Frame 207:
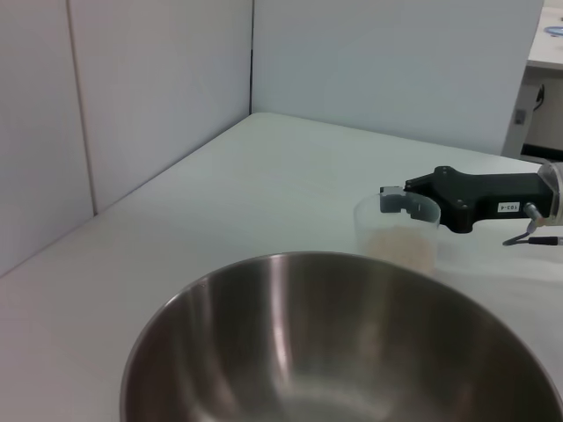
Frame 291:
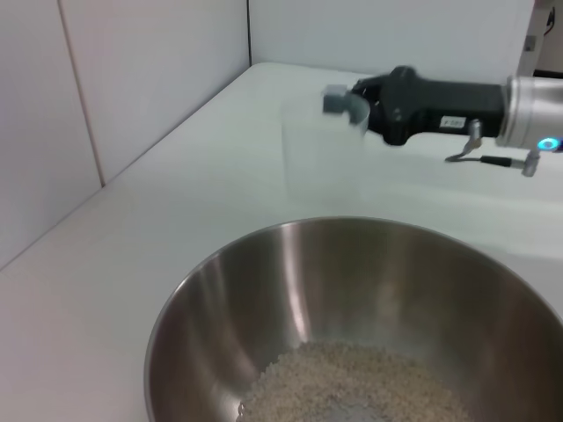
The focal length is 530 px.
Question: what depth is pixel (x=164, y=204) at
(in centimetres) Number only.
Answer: 54.3

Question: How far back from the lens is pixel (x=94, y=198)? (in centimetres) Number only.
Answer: 55.3

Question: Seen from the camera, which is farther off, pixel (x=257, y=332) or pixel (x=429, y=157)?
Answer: pixel (x=429, y=157)

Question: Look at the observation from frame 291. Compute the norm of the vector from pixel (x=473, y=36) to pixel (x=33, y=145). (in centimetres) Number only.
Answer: 57.0

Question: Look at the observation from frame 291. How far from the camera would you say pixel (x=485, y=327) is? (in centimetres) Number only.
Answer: 34.6

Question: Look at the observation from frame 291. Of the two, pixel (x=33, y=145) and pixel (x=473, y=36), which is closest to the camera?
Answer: pixel (x=33, y=145)

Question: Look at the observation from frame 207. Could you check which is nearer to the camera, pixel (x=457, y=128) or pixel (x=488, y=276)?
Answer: pixel (x=488, y=276)

